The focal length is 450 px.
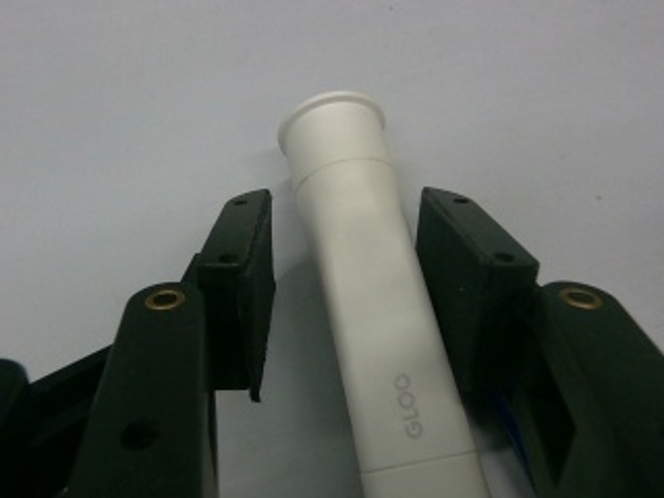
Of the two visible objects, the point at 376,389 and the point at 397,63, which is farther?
the point at 397,63

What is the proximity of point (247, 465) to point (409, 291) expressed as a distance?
50 mm

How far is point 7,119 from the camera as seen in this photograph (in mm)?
141

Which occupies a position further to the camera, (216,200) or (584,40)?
(584,40)

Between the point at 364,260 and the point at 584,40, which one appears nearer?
the point at 364,260

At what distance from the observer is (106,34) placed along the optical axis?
6.21 inches

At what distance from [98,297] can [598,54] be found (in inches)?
6.31

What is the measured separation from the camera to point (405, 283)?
0.265 feet

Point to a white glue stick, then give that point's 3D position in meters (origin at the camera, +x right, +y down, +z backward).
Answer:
[372,312], at (0.007, 0.011, -0.079)

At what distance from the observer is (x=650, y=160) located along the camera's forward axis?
122 mm

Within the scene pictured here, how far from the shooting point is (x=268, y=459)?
93 mm

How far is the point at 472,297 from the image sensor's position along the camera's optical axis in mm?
76

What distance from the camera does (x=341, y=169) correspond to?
93 mm

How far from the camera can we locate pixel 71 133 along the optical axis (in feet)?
0.45

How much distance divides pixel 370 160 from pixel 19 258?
0.10 metres

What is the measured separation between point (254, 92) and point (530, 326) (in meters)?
0.11

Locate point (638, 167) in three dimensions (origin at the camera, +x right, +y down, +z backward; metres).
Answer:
(0.080, -0.022, -0.121)

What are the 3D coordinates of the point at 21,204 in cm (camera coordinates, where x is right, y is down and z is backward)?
(-8.9, -1.3, -12.5)
